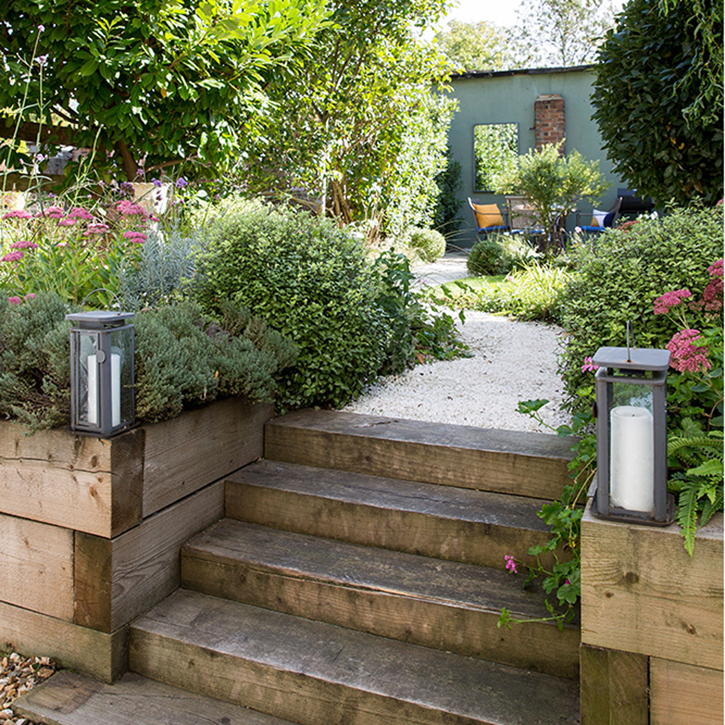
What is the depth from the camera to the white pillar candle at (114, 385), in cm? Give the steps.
Opposite edges: (113, 353), (113, 425)
Actual span across the line of sight ≈ 20.2 cm
Span in pixels = 425 - 353 = 72 px
Focal length ≈ 650 px
Depth = focal length * actual span / span in pixels = 650 * 20.2 / 72 = 182.4 cm
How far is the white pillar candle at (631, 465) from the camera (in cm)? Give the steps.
Opposite edges: (631, 405), (631, 510)
Actual span across the line of sight ≈ 21.6 cm
Span in pixels = 510 - 405 = 105 px
Depth = focal length * actual span / span in pixels = 650 * 21.6 / 105 = 133.7 cm
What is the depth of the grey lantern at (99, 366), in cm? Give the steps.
Opposite edges: (103, 310), (102, 436)
Actual span across the line of sight ≈ 34.9 cm
Span in pixels = sqrt((103 - 102)^2 + (436 - 310)^2) = 126 px
Depth = focal length * actual span / span in pixels = 650 * 34.9 / 126 = 180.0 cm
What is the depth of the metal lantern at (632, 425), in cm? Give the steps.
Opposite edges: (635, 348), (634, 523)
Actual span across the line of sight ≈ 35.7 cm
Span in pixels = sqrt((635 - 634)^2 + (523 - 348)^2) = 175 px
Depth = focal length * actual span / span in pixels = 650 * 35.7 / 175 = 132.6 cm
